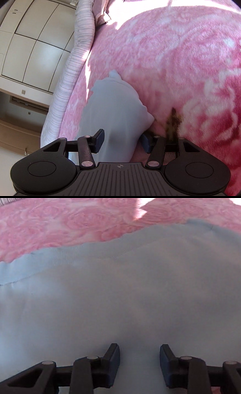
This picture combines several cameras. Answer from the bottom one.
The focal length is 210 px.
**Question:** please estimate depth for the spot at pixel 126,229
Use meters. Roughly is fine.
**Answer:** 0.37

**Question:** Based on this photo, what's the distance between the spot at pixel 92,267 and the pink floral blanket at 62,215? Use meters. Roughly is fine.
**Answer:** 0.30

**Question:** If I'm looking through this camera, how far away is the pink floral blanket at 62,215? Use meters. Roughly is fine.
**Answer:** 0.45

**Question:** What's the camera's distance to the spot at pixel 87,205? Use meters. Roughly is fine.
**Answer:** 0.48

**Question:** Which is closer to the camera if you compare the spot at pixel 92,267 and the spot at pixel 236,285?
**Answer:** spot at pixel 236,285

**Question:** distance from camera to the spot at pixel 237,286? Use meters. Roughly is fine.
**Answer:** 0.18

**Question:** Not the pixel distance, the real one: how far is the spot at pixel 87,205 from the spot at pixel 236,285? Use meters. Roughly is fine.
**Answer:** 0.42

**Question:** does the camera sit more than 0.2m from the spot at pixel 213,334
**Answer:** No

